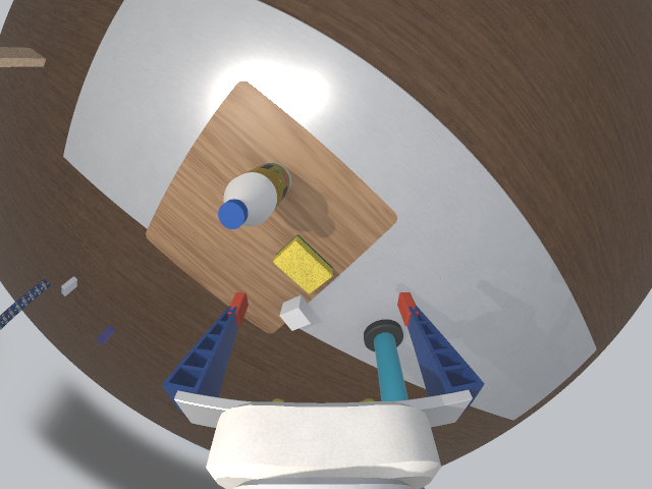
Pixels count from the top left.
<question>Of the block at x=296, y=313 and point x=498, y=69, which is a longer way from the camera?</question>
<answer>Looks like point x=498, y=69.</answer>
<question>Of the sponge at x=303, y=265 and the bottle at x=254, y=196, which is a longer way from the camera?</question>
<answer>Looks like the sponge.</answer>
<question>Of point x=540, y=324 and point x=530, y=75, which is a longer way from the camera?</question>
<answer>Looks like point x=530, y=75.</answer>
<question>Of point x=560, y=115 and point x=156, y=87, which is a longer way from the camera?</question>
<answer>Looks like point x=560, y=115.</answer>
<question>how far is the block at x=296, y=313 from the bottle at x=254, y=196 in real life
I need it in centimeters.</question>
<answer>Estimated: 28.1 cm.</answer>
